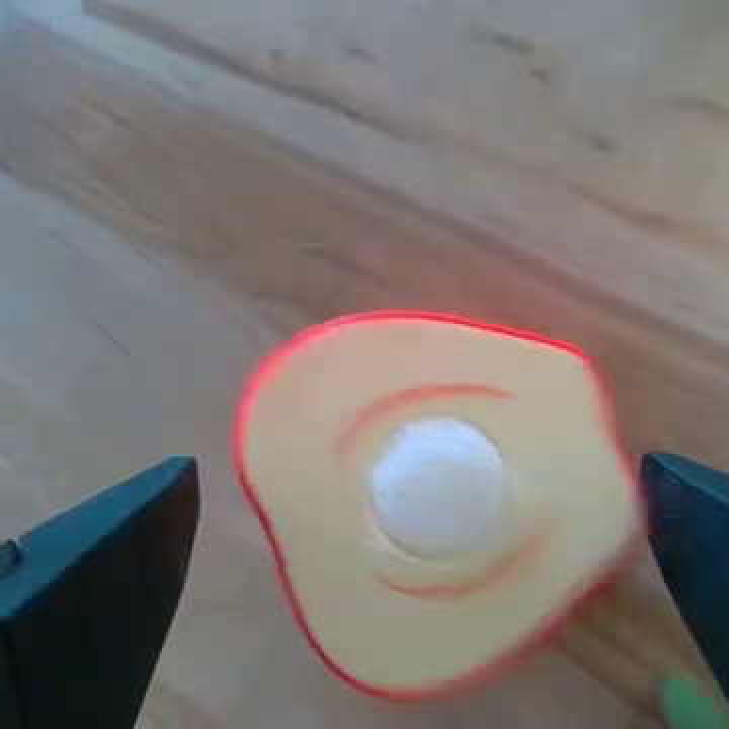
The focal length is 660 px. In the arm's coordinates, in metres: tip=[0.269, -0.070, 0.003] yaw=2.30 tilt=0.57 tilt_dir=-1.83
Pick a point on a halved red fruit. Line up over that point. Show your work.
Halved red fruit: pixel (434, 474)
Where the gripper would land: (432, 475)
Error right in the picture ≈ 0.003 m
Error up in the picture ≈ 0.000 m
Picture right, in the arm's axes = (cos(yaw), sin(yaw)) = (cos(2.30), sin(2.30)) = (-0.666, 0.746)
Picture up, in the arm's axes = (-sin(yaw), cos(yaw)) = (-0.746, -0.666)
Move = error right × picture right + error up × picture up = 0.003 × (-0.666, 0.746) + 0.000 × (-0.746, -0.666) = (-0.002, 0.002) m
Goal = tip + move = (0.269, -0.070) + (-0.002, 0.002) = (0.267, -0.068) m
Length of the move = √((-0.002)² + 0.002²) = 0.003 m
Lined up already (within 0.02 m)? 0.003 < 0.02, so yes
